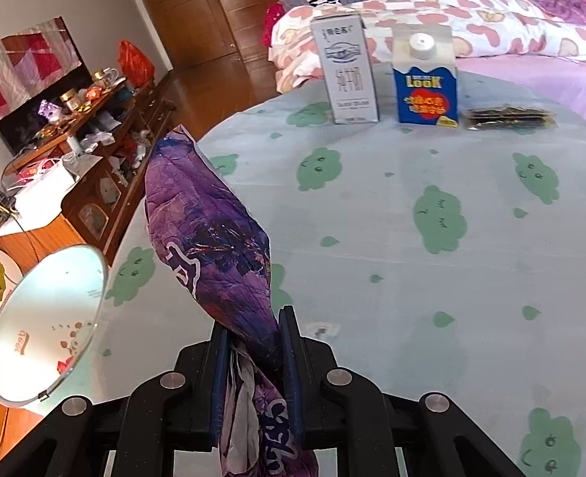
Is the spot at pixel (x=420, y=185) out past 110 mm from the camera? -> yes
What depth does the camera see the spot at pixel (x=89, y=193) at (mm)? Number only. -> 1118
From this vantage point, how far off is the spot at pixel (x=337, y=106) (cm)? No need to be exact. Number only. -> 36
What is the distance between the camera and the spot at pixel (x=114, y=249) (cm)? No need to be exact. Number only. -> 121
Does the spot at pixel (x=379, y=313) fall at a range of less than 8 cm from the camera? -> no
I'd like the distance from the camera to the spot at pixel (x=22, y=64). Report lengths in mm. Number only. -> 980
